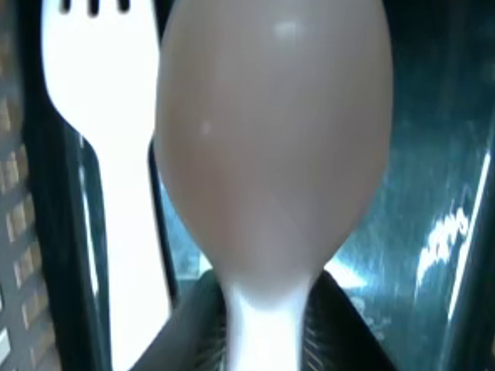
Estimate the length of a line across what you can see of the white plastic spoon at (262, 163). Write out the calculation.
True size ≈ 3.6 cm
Edges: (159, 160), (385, 168)
Size in the image = sqrt((385 - 159)^2 + (168 - 160)^2) = 226 px
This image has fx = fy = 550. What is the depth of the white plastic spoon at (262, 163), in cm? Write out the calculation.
Distance = focal length * true size / size in the image = 550 * 3.6 / 226 = 8.8 cm
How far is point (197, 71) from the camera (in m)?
0.081
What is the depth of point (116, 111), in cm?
12.3
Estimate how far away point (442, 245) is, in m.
0.134
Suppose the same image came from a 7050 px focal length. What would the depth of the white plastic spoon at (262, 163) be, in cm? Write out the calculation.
Distance = focal length * true size / size in the image = 7050 * 3.6 / 226 = 112.3 cm
